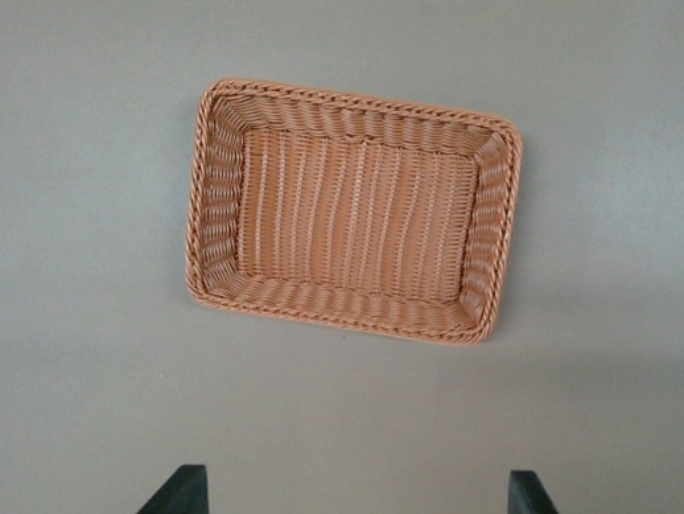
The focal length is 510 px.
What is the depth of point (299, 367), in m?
0.63
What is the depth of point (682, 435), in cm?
62.8
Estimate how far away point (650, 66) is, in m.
0.58
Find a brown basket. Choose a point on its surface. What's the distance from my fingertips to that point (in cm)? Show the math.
Where the fingertips would meet: pixel (358, 497), depth: about 16.4 cm
Brown basket: pixel (353, 212), depth: about 60.0 cm
Forward = object depth - fingertip depth = 60.0 - 16.4 = 43.6 cm
Right of the fingertips: about -3.4 cm
Down from the fingertips: about -17.0 cm
Straight-line distance = sqrt(forward^2 + right^2 + down^2) = sqrt(43.6^2 + (-3.4)^2 + (-17.0)^2) = 46.9 cm
